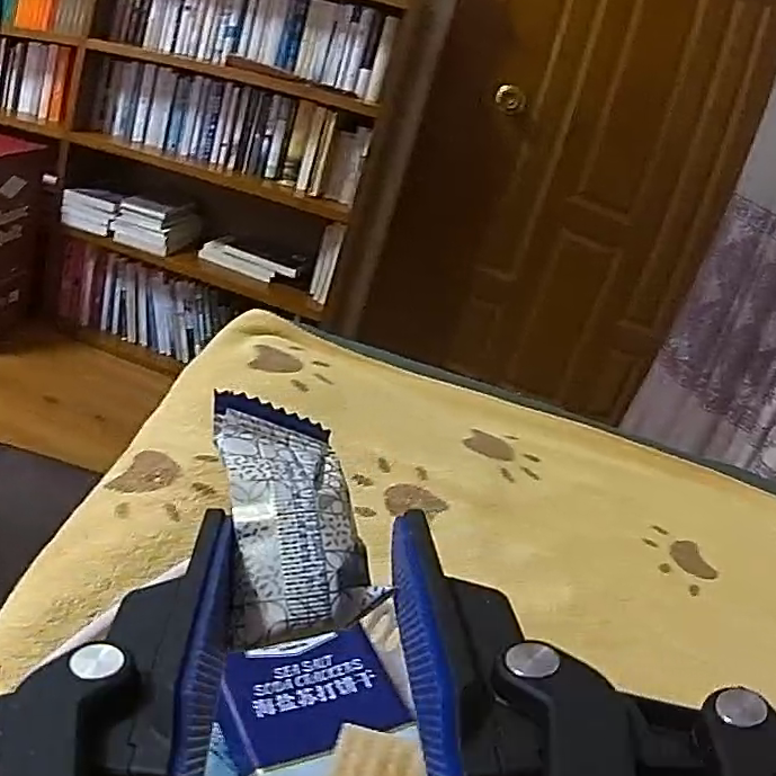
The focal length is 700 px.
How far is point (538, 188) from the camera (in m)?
1.67
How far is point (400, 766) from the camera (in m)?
0.17
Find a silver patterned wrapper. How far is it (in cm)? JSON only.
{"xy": [290, 509], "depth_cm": 11.4}
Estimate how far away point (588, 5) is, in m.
1.45
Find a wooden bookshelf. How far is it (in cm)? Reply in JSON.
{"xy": [204, 95], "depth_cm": 164.6}
